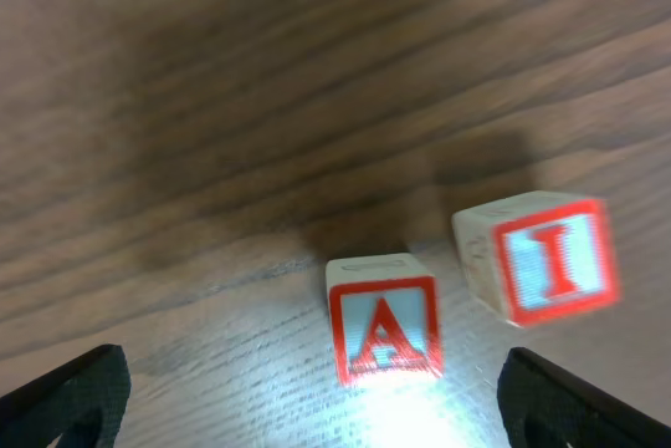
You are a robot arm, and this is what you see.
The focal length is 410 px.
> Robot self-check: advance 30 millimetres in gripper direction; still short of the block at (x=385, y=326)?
nope
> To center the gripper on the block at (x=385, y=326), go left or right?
right
